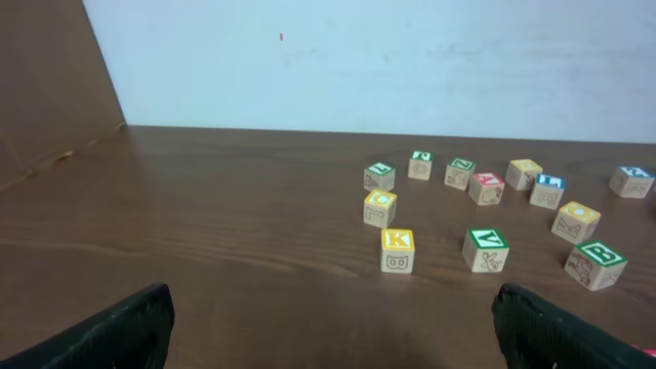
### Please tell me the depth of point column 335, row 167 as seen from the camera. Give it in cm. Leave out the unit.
51.0

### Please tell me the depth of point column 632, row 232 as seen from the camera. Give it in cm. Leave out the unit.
36.5

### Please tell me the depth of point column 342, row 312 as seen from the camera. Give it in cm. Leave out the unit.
28.6

